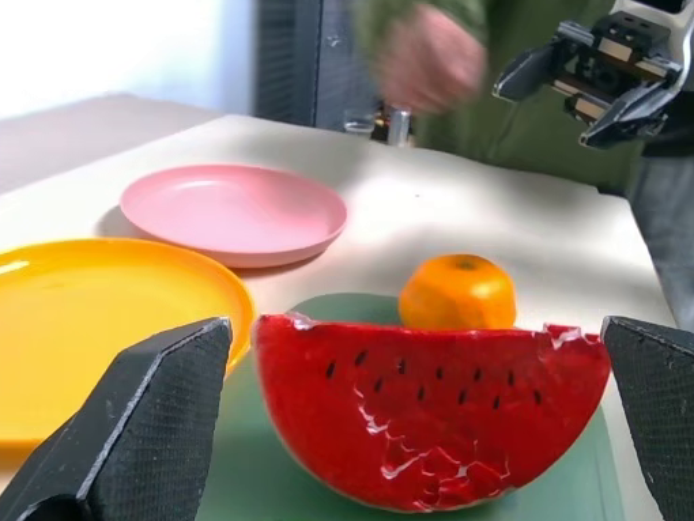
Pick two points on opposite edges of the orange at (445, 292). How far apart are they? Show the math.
Actual size ≈ 7.0 cm
Edge pixels: (402, 292), (515, 292)
Size in the image = 515 - 402 = 113 px
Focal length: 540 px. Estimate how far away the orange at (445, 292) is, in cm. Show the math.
Distance = focal length * actual size / size in the image = 540 * 7.0 / 113 = 33.5 cm
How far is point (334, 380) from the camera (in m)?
0.221
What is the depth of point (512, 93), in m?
0.339
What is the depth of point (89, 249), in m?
0.377
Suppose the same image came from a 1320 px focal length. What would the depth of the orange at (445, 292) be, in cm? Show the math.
Distance = focal length * actual size / size in the image = 1320 * 7.0 / 113 = 81.8 cm
